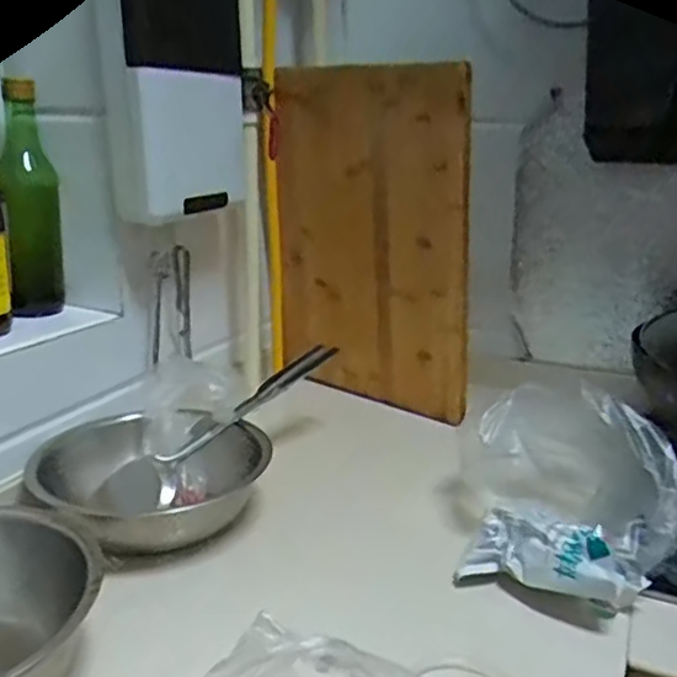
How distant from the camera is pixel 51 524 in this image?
540 millimetres

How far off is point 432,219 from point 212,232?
0.316 m

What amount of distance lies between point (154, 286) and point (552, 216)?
60.5 centimetres

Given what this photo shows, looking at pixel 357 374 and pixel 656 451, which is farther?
pixel 357 374

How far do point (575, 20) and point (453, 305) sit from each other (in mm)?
409

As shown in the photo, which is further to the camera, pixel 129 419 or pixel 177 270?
pixel 177 270

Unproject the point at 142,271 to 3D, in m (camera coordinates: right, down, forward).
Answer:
(-0.229, -0.078, 0.809)

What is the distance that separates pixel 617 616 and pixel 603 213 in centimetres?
59.7

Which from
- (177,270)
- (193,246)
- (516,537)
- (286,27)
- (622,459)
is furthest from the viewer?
(286,27)

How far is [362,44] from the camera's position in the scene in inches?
41.96

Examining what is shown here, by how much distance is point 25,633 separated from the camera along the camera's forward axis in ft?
1.711

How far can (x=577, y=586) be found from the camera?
53.5cm

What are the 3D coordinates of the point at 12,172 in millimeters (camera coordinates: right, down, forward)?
(-356, -181, 758)

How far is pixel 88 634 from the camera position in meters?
0.537

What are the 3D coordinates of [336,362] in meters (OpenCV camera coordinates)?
(-0.003, 0.037, 1.081)

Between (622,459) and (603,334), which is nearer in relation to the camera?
(622,459)

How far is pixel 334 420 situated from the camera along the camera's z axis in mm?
1005

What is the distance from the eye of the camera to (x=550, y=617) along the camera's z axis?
560mm

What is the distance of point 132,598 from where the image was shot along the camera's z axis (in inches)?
23.22

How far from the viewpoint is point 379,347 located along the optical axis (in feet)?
3.338

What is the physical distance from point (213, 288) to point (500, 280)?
17.32 inches

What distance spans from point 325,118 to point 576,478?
0.577 metres

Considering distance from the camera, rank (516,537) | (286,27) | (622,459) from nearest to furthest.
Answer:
(516,537)
(622,459)
(286,27)
